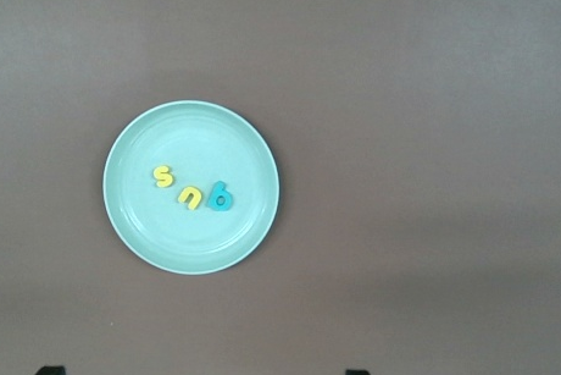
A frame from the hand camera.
Q1. I'm wondering whether the blue plate is less wide than 50 centimeters.
A1. Yes.

Q2. Depth reading at the blue plate?
A2. 54.4 centimeters.

